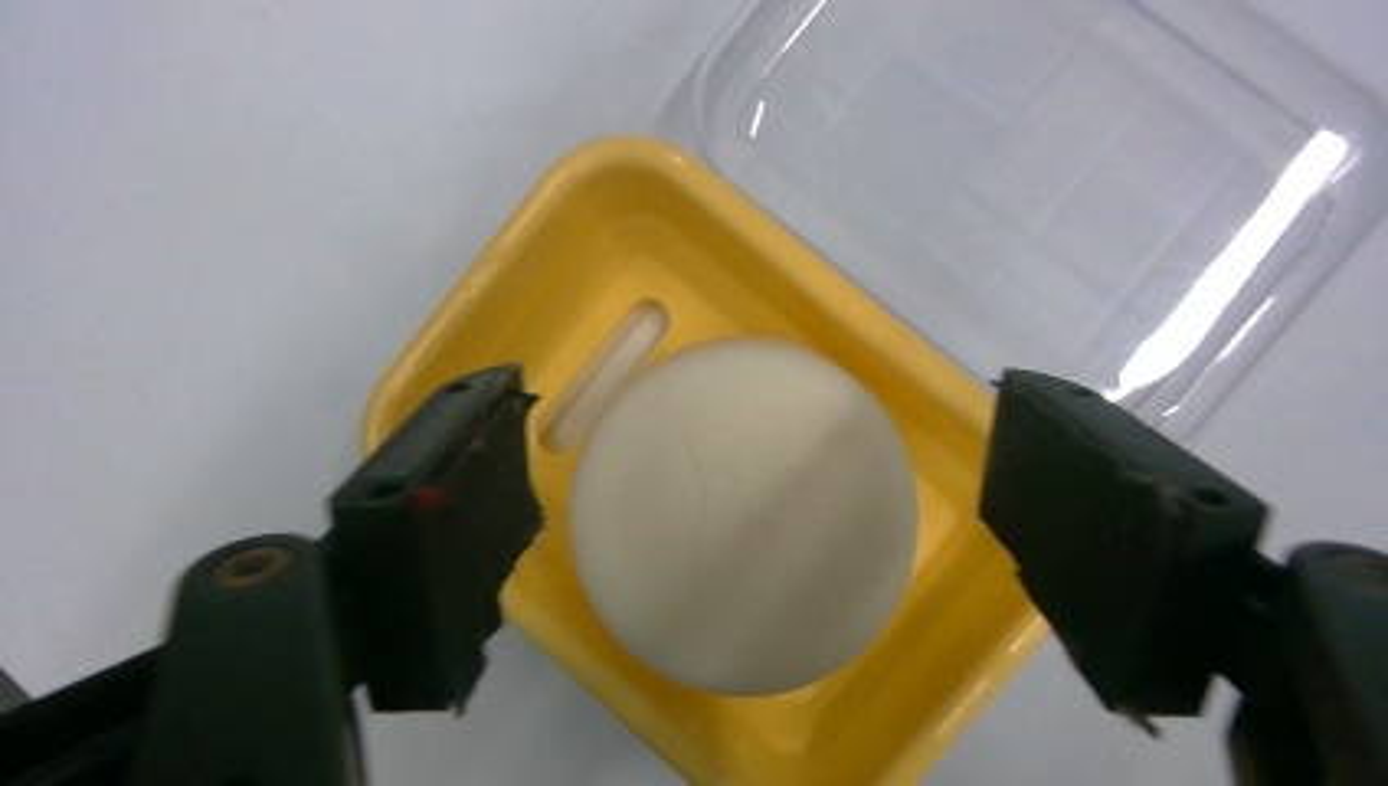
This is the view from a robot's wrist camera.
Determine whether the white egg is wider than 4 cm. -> yes
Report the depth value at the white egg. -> about 12.5 cm
